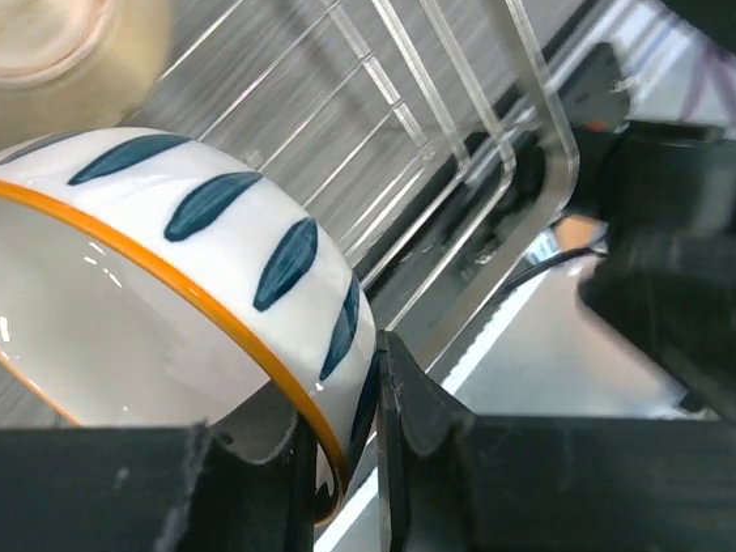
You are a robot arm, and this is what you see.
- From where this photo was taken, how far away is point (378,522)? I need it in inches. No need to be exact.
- about 17 in
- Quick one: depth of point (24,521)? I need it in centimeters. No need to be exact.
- about 3 cm
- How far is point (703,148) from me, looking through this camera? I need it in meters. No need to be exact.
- about 0.26 m
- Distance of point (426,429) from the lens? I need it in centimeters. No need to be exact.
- about 8 cm
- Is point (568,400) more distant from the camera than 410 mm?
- yes
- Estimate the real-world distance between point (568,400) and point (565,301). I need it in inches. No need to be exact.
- about 5 in
